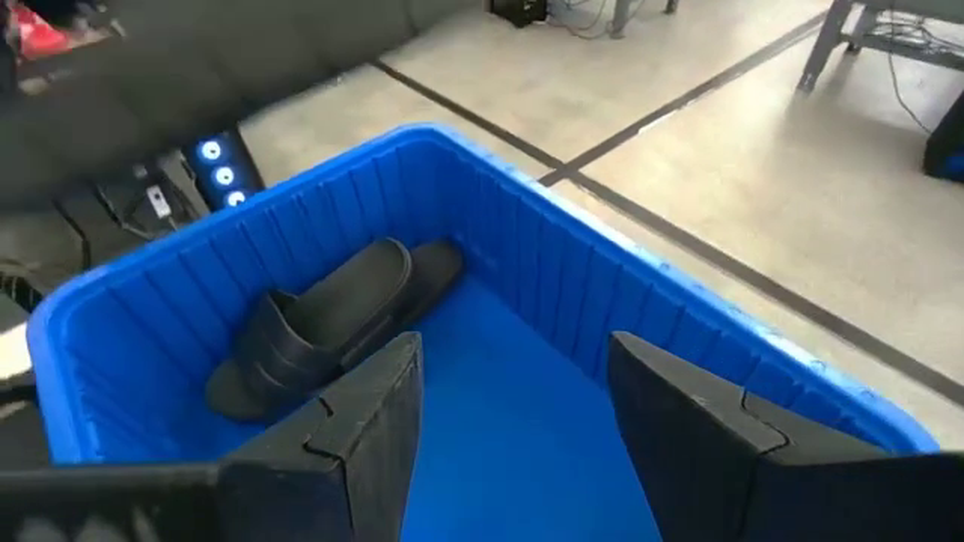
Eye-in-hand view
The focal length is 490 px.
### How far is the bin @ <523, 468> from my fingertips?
435 millimetres

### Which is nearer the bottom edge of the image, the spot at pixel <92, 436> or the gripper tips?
the spot at pixel <92, 436>

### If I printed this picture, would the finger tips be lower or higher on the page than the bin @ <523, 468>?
higher

